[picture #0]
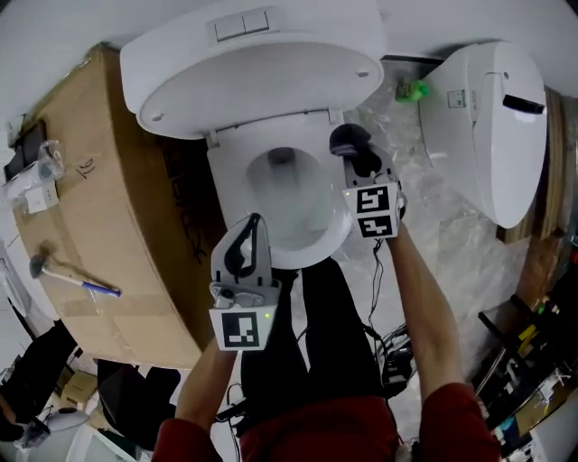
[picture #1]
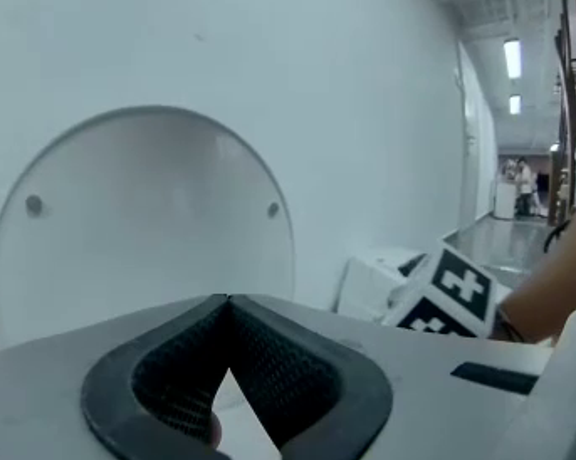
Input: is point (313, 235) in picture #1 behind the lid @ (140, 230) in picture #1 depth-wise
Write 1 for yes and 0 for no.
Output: 1
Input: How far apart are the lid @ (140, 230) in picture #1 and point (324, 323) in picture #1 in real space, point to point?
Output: 21.4 cm
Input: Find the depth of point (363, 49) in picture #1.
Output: 84.3 cm
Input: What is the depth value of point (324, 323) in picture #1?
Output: 9.8 cm
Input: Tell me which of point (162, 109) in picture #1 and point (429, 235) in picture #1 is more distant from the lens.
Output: Point (429, 235) in picture #1
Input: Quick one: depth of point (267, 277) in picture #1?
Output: 36.0 cm
